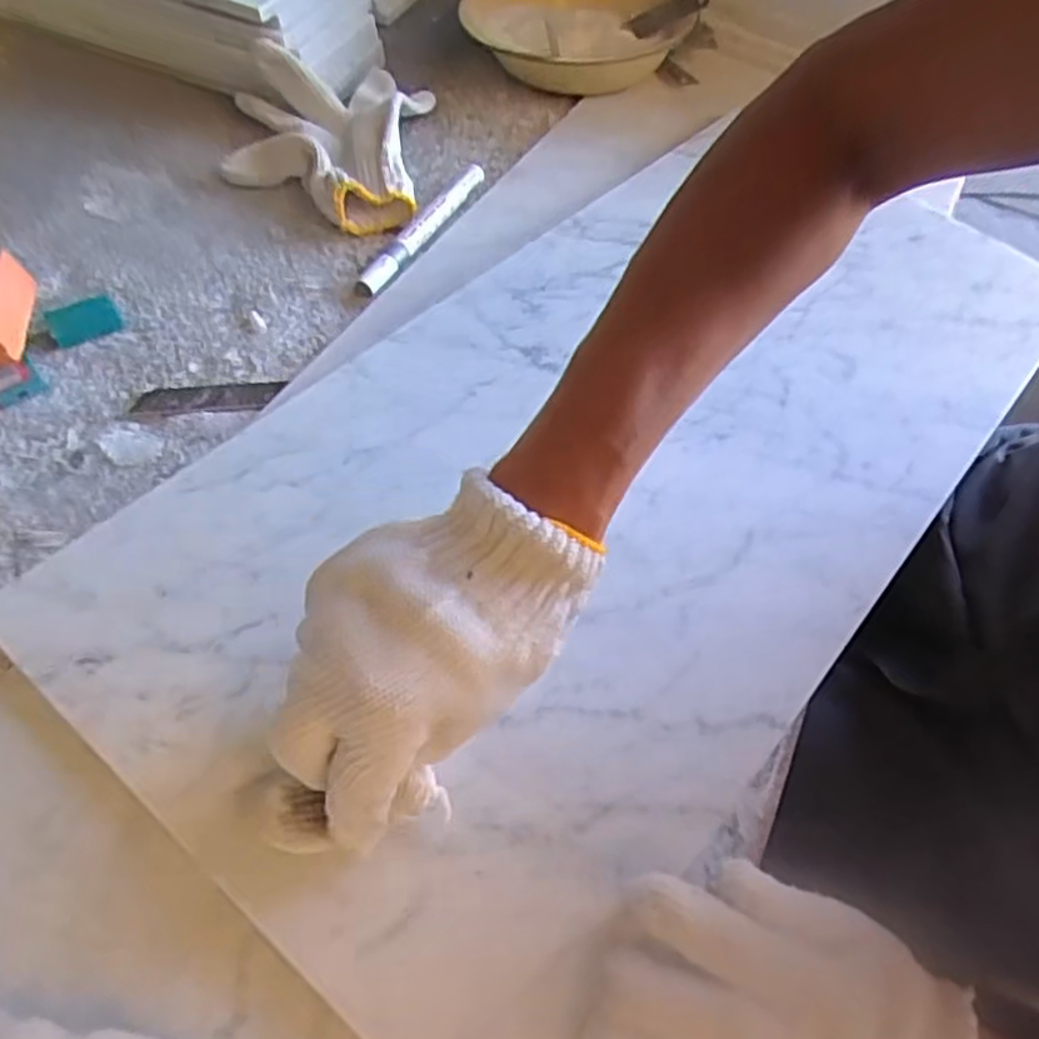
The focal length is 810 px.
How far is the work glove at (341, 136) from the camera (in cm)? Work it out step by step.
Edge pixels: (222, 160), (416, 209)
Actual size ≈ 14.3 cm
Apparent size = √((416 - 222)² + (209 - 160)²) = 200 px
Distance from the camera = focal length × actual size / apparent size = 810 × 14.3 / 200 = 57.9 cm
